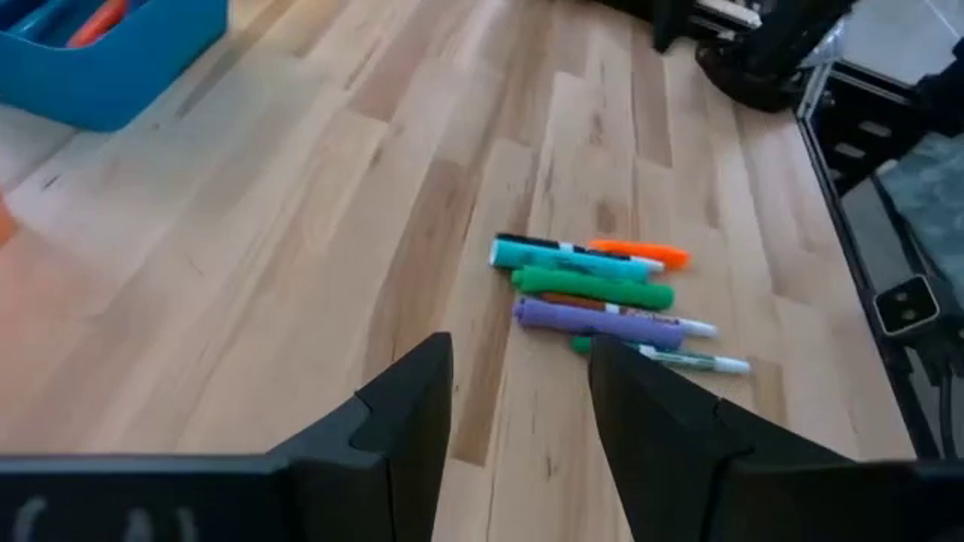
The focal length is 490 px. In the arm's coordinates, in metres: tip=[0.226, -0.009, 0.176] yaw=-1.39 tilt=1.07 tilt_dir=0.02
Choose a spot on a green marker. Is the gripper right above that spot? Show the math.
Green marker: at (533, 279)
Spot straight below the gripper: (410, 537)
Gap right in the image ≈ 0.067 m
Gap up in the image ≈ 0.160 m
Image right, in the arm's axes = (cos(yaw), sin(yaw)) = (cos(-1.39), sin(-1.39)) = (0.180, -0.984)
Image up, in the arm's axes = (-sin(yaw), cos(yaw)) = (0.984, 0.180)
Move = gap right × image right + gap up × image up = 0.067 × (0.180, -0.984) + 0.160 × (0.984, 0.180) = (0.169, -0.037) m
Target = tip + move = (0.226, -0.009) + (0.169, -0.037) = (0.395, -0.046) m
Distance to move = √(0.169² + (-0.037)²) = 0.173 m
Lined up (within 0.02 m)? 0.173 ≥ 0.02, so no
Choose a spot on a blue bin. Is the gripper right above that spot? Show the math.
Blue bin: at (92, 85)
Spot straight below the gripper: (410, 537)
Gap right in the image ≈ -0.227 m
Gap up in the image ≈ 0.226 m
Image right, in the arm's axes = (cos(yaw), sin(yaw)) = (cos(-1.39), sin(-1.39)) = (0.180, -0.984)
Image up, in the arm's axes = (-sin(yaw), cos(yaw)) = (0.984, 0.180)
Move = gap right × image right + gap up × image up = -0.227 × (0.180, -0.984) + 0.226 × (0.984, 0.180) = (0.182, 0.264) m
Target = tip + move = (0.226, -0.009) + (0.182, 0.264) = (0.408, 0.255) m
Distance to move = √(0.182² + 0.264²) = 0.321 m
Lined up (within 0.02 m)? 0.321 ≥ 0.02, so no
